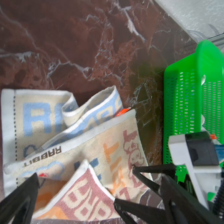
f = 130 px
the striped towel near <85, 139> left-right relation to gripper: left
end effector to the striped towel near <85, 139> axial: 9.7cm
